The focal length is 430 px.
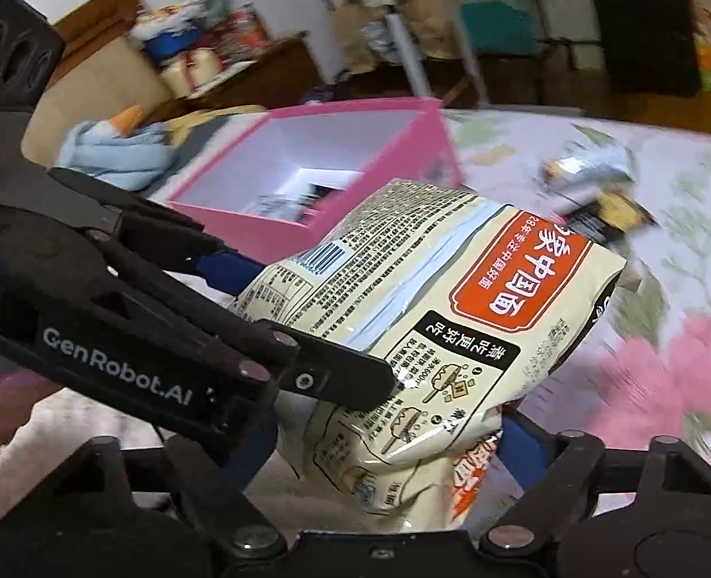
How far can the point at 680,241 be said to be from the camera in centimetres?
28.5

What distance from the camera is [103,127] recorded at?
0.970 meters

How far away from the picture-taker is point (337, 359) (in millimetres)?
128

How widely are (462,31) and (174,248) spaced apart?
4.508ft

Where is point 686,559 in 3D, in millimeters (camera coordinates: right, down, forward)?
(44, 36, 36)

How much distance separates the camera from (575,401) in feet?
0.803

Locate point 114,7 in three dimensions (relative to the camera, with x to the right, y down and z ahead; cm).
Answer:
(-86.6, -100.5, 111.2)

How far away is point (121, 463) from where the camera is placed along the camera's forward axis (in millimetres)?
72

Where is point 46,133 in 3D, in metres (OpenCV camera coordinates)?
(-0.980, -0.502, 1.043)

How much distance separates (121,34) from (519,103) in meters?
1.409

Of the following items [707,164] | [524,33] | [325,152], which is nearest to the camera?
[707,164]

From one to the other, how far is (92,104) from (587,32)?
179.1 cm

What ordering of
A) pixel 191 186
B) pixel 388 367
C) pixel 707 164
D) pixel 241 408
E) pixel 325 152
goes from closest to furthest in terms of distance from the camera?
pixel 241 408
pixel 388 367
pixel 707 164
pixel 191 186
pixel 325 152

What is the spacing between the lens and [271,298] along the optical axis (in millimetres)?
169

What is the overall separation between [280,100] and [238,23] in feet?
1.132

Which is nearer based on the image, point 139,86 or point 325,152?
point 325,152

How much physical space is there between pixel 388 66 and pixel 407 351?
189.3 centimetres

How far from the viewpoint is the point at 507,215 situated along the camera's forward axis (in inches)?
6.42

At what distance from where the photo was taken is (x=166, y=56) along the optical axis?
1.206m

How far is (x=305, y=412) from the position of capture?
15.7 centimetres

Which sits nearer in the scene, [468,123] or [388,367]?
[388,367]

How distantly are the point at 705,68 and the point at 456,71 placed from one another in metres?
0.991

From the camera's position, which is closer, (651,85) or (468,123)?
(468,123)
